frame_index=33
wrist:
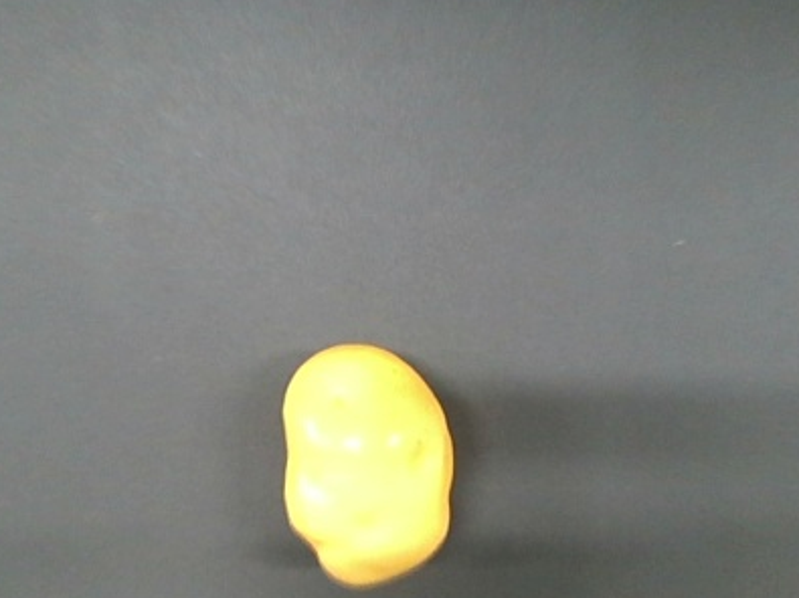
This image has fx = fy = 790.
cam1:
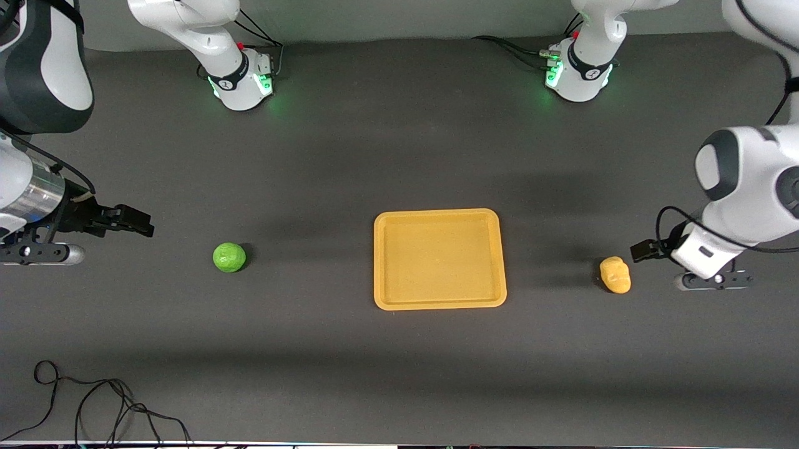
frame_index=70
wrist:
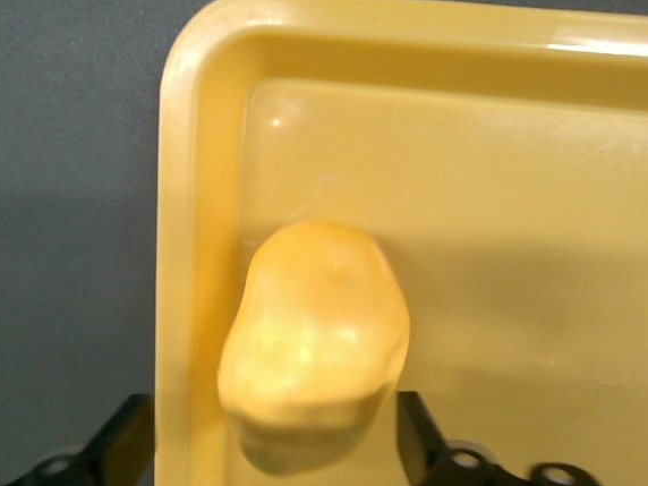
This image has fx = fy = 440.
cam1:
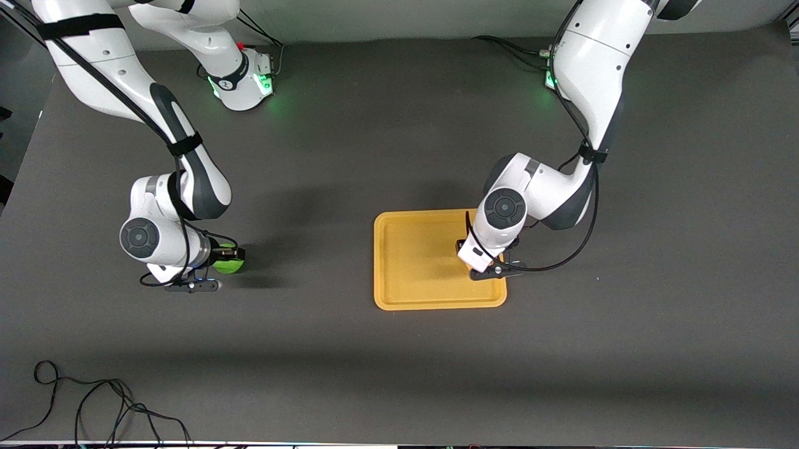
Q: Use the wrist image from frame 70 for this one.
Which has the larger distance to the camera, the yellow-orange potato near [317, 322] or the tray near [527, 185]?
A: The tray
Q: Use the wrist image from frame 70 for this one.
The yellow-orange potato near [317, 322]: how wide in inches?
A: 2.8 inches
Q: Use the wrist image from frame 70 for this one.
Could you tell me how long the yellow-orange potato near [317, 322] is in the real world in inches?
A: 4.0 inches
